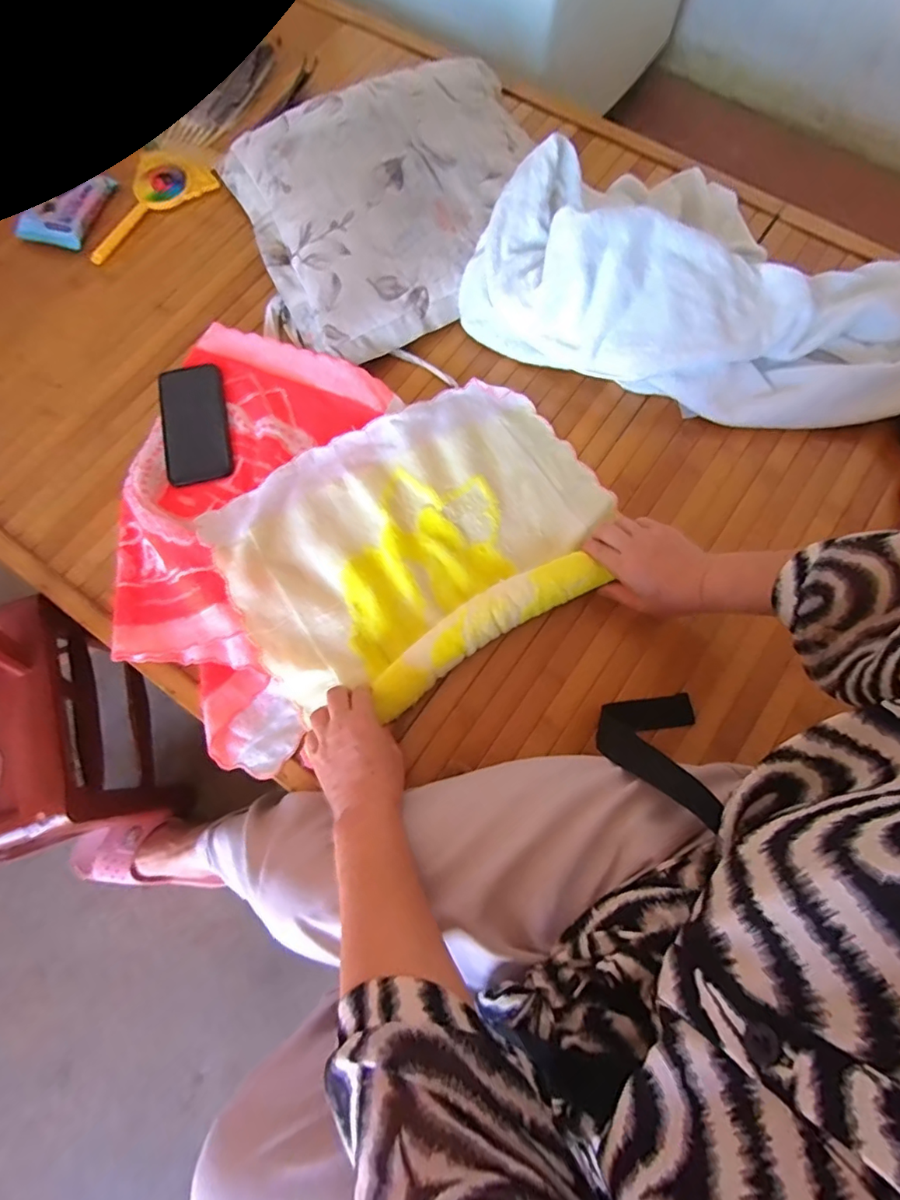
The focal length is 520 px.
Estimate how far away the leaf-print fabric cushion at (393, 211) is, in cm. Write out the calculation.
Opposite edges: (264, 262), (531, 142)
Physical span parallel to the image plane ≈ 37.6 cm
Apparent span = √((531 - 264)² + (262 - 142)²) = 293 px
Depth = focal length · physical span / apparent span = 520 · 37.6 / 293 = 66.7 cm
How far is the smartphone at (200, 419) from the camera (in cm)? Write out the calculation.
Opposite edges: (184, 366), (200, 484)
Physical span parallel to the image plane ≈ 14.3 cm
Apparent span = √((200 - 184)² + (484 - 366)²) = 119 px
Depth = focal length · physical span / apparent span = 520 · 14.3 / 119 = 62.5 cm
